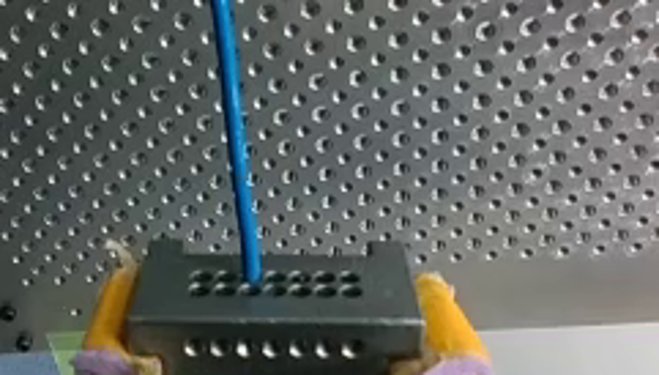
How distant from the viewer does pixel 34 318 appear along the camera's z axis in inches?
20.46

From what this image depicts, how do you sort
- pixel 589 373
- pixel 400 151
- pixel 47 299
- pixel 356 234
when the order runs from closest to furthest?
pixel 400 151, pixel 356 234, pixel 47 299, pixel 589 373

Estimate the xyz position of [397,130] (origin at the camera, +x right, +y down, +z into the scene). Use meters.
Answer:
(0.035, -0.030, 0.428)

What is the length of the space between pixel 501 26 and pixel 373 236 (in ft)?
0.484

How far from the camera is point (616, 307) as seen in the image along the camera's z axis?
523mm

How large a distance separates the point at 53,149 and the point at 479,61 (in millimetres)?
225

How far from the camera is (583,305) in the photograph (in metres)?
0.520

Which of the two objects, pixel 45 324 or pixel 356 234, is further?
pixel 45 324

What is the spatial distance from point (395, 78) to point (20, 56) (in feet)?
0.604

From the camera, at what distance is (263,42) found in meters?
0.391

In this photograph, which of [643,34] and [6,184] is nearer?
[643,34]

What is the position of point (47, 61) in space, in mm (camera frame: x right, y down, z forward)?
(-138, -62, 394)

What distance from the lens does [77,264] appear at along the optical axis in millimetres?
488

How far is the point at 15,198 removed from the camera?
1.482ft

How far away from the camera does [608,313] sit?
1.724 ft

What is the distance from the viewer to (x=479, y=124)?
1.400 ft

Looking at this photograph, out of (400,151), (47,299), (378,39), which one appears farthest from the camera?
(47,299)

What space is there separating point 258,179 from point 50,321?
7.16 inches

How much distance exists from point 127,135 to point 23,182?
7.1 centimetres

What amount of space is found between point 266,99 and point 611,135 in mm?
177

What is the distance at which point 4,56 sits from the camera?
0.392 m

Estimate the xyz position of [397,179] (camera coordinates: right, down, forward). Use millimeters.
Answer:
(37, -4, 450)

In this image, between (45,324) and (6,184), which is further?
(45,324)
